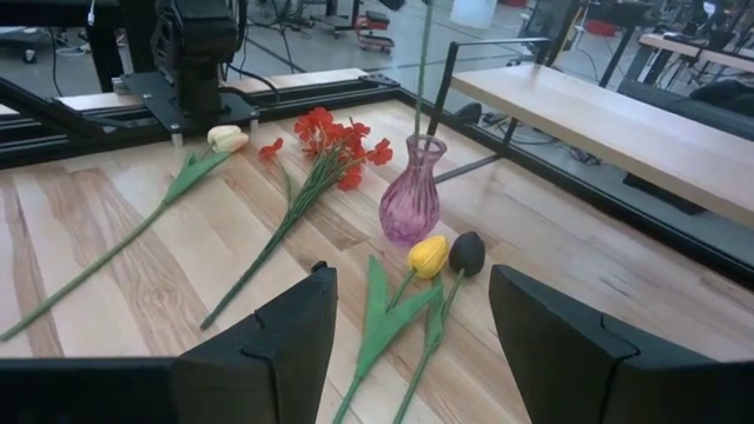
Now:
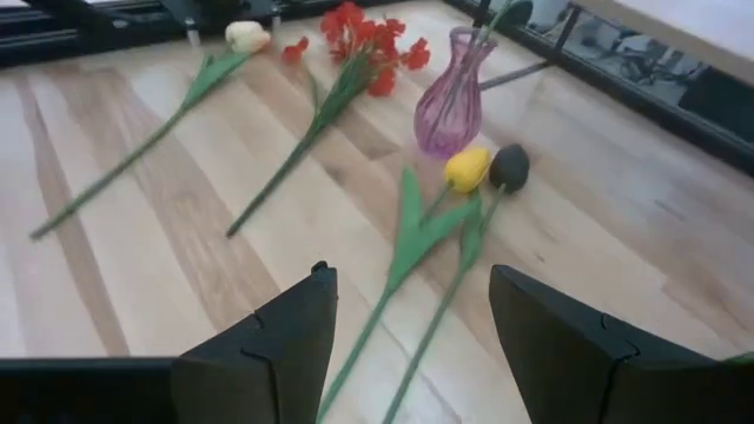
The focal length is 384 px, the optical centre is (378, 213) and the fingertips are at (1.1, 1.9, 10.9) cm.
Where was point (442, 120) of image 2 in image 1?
[404, 212]
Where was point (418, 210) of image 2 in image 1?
[385, 296]
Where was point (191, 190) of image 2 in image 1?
[167, 284]
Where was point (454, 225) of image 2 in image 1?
[418, 310]
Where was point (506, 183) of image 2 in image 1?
[464, 268]
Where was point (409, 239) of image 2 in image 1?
[377, 325]
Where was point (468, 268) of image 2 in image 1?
[433, 352]
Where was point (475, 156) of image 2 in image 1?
[435, 243]
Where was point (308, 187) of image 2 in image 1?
[281, 278]
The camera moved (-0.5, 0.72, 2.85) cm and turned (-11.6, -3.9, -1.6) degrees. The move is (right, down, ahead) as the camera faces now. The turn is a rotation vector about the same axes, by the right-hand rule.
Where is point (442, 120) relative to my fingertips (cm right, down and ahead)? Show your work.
Match in image 1: (404, 212)
Lens distortion: small
With the camera's turn undone = (404, 212) rotated by (11.6, 3.9, 1.6) degrees = (432, 134)
Shift in y = 134 - 120 = 14 px
Pixels from centre = 134 - 213 = -79 px
Depth = (focal length * move down - pixels from centre * move ahead) / shift = (384 * 0.72 - (-79) * 2.85) / 14 = (276.48 - (-225.15)) / 14 = 501.63 / 14 = 35.8 cm
Right of the camera = (x - centre x) * depth / focal length = (442 - 378) * 35.8 / 384 = 6.0 cm
Down from the camera = (y - centre y) * depth / focal length = (120 - 213) * 35.8 / 384 = -8.7 cm
From the fingertips = (right, down, depth) - fingertips = (6.0, -8.7, 35.8) - (1.1, 1.9, 10.9) = (4.9, -10.6, 24.9) cm
Would closing now pinch that exact spot? no
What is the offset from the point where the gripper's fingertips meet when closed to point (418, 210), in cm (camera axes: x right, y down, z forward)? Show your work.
Match in image 1: (385, 296)
Lens distortion: small
With the camera's turn undone = (385, 296) rotated by (11.6, 3.9, 1.6) degrees = (410, 218)
Shift in x = 410 - 418 = -8 px, too small to triangulate
Estimated depth ~ 30.3 cm
Right of the camera = (x - centre x) * depth / focal length = (418 - 378) * 30.3 / 384 = 3.2 cm
Down from the camera = (y - centre y) * depth / focal length = (210 - 213) * 30.3 / 384 = -0.2 cm
From the fingertips = (right, down, depth) - fingertips = (3.2, -0.2, 30.3) - (1.1, 1.9, 10.9) = (2.1, -2.1, 19.4) cm
Would closing now pinch that exact spot? no
